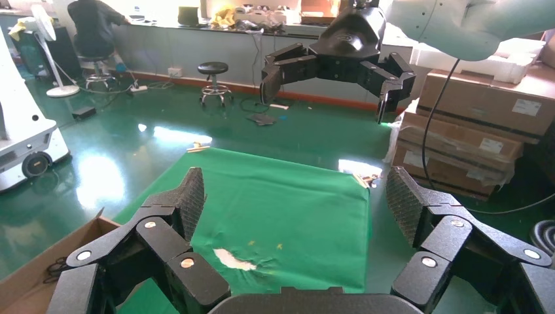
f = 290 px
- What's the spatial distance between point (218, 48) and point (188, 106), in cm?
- About 82.0 centimeters, straight-line.
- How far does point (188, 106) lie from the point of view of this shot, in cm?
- Close to 316.9 centimeters.
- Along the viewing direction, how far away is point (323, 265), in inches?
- Around 23.1 inches.
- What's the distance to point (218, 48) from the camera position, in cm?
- 338.8 centimeters, roughly.
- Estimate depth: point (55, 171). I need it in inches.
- Depth: 83.6 inches.
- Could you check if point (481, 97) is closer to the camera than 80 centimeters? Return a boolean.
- false
